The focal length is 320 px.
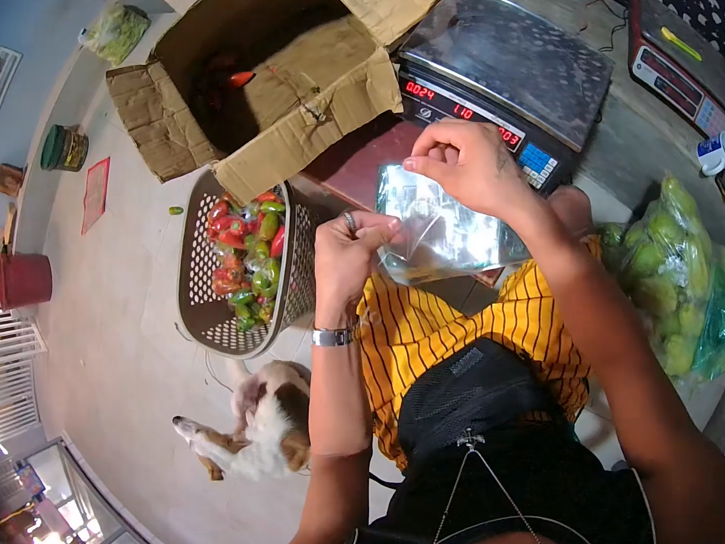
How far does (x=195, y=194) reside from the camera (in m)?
0.668

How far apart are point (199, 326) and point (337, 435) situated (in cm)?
52.3

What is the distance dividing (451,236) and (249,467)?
77.4 centimetres

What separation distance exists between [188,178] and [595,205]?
1.475 metres

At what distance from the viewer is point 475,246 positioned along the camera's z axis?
0.508 m

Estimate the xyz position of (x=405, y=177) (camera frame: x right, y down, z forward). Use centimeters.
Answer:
(7.5, -16.6, 53.2)

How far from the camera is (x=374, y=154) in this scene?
539 millimetres

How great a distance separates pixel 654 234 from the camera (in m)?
0.442

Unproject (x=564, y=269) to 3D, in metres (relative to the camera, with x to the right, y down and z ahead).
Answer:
(0.204, -0.002, 0.271)

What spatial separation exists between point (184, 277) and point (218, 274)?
0.351ft

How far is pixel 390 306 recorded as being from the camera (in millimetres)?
502

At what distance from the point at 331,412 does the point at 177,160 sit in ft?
1.352

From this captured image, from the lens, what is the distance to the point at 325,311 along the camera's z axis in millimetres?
351

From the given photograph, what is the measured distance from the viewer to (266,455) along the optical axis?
0.734 metres

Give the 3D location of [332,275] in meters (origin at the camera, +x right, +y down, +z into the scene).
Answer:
(-0.033, 0.004, 0.345)

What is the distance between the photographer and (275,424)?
0.801 meters

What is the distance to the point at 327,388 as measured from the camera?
0.365m

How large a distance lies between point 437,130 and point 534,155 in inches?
10.01
